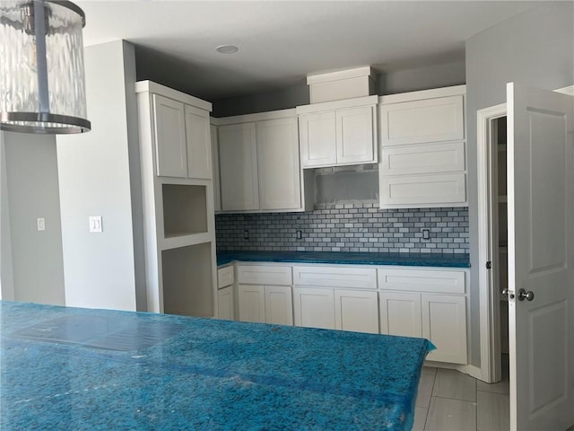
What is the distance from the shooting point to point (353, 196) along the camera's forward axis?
4.12 meters

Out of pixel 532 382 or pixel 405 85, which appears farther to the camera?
pixel 405 85

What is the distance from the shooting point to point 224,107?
4.75 meters

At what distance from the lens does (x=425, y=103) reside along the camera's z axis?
3.52 m

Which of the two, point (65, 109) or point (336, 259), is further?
point (336, 259)

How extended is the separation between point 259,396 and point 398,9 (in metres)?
2.48

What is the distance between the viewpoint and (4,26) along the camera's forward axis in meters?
1.27

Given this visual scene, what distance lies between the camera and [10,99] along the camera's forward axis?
1261 mm

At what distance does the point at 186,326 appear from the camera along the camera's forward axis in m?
1.71

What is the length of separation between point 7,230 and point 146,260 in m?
1.57

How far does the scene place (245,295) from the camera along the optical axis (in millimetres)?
4004

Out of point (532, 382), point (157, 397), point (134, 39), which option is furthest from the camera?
point (134, 39)

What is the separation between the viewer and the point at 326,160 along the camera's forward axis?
3883 millimetres

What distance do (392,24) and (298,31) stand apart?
65 cm

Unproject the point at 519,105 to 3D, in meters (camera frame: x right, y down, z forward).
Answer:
(1.22, -0.58, 2.17)

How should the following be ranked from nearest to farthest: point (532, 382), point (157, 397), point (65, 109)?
1. point (157, 397)
2. point (65, 109)
3. point (532, 382)

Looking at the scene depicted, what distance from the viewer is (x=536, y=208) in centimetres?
227

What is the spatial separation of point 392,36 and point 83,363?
9.46 ft

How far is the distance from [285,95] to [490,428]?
343 cm

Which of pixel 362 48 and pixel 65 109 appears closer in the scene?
pixel 65 109

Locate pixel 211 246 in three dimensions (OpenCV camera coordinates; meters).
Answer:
(-0.68, 0.28, 3.68)

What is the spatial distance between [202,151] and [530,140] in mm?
2414

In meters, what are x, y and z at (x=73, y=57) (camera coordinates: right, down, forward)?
(-0.72, -0.53, 1.38)
